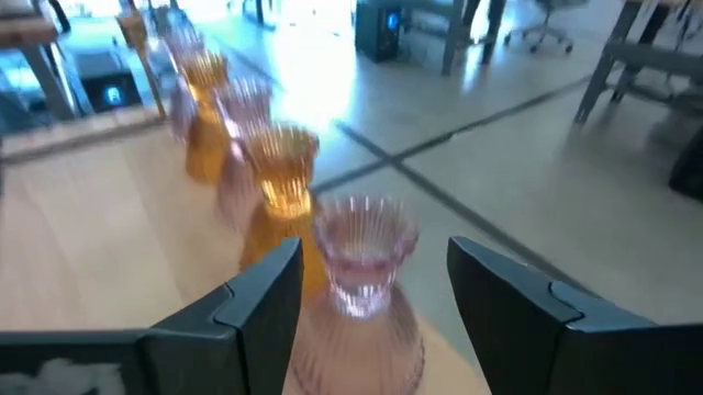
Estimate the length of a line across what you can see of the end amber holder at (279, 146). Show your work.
Real size ≈ 4.9 cm
Edge pixels: (280, 124), (280, 216)
Size in the image = 216 − 124 = 92 px
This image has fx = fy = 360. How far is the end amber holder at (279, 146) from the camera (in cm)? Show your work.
Depth = focal length × real size / size in the image = 360 × 4.9 / 92 = 19.2 cm
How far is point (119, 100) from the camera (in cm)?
191.7
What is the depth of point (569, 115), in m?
2.531
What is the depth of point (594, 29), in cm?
377.4
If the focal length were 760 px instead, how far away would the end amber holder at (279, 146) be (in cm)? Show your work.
Depth = focal length × real size / size in the image = 760 × 4.9 / 92 = 40.5 cm
